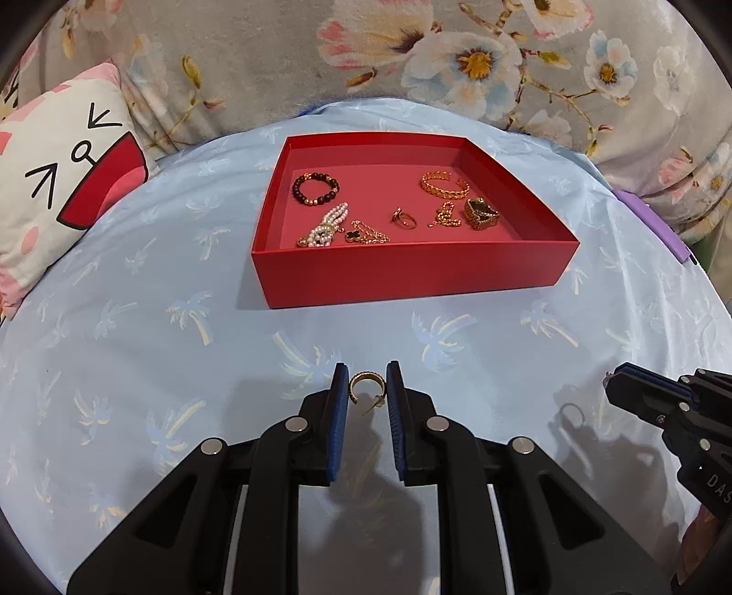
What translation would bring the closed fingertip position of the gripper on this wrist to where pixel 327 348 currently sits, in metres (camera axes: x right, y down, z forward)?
(-0.023, -0.004, 0.034)

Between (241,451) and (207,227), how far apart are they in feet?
0.818

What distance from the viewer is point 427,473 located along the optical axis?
65 mm

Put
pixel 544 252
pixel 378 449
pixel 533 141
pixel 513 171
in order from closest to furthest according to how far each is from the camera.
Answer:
pixel 378 449
pixel 544 252
pixel 513 171
pixel 533 141

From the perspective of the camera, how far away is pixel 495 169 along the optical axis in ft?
0.910

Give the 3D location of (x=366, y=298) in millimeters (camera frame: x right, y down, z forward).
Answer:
(0, 1, 188)

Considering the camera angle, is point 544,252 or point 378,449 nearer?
point 378,449

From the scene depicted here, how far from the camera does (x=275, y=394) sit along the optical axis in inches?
5.59

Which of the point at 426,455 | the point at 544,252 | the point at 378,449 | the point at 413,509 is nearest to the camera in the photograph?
the point at 426,455

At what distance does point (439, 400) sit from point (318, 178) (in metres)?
0.276

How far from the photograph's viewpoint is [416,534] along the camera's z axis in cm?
9.4

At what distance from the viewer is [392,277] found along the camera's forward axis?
17.5 centimetres

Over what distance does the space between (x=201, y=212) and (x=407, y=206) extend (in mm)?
232

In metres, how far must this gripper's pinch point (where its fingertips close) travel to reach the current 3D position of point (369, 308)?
0.063

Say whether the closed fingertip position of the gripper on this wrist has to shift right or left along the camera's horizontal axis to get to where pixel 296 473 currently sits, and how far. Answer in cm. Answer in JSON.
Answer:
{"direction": "left", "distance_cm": 1.9}

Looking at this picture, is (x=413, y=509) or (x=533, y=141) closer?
(x=413, y=509)

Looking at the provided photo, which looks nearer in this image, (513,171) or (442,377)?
(442,377)

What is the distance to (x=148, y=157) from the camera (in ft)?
1.086

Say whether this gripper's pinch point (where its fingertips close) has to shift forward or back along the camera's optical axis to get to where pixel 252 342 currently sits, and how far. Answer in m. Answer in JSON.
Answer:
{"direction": "forward", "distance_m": 0.034}

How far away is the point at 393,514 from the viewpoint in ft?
0.333

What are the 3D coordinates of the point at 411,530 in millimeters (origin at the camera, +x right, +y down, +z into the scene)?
(21, 108, 95)

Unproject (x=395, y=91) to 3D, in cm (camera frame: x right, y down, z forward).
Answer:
(4.9, -35.1, 38.8)

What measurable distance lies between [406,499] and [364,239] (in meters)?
0.194

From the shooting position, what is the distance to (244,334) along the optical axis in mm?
168

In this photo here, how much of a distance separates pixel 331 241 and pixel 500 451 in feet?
0.661

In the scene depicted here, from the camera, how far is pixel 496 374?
15.5 centimetres

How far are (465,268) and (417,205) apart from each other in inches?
5.16
